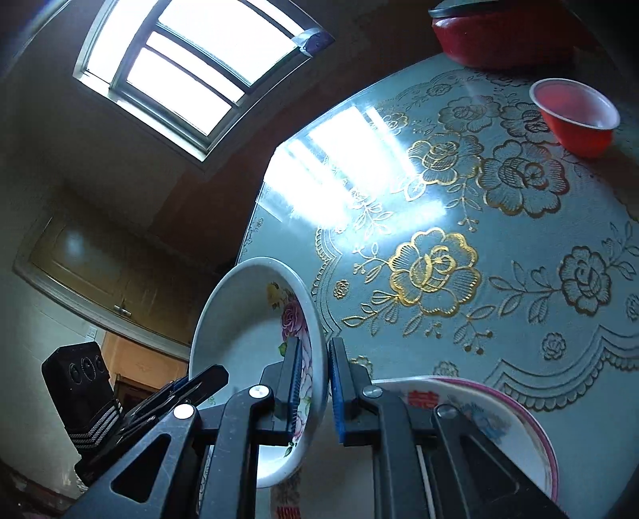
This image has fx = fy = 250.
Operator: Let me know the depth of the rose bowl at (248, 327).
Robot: 18.9cm
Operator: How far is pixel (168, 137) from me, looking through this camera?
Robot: 126.6cm
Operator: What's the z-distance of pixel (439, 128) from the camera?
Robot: 27.9cm
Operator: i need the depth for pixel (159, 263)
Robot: 224.1cm
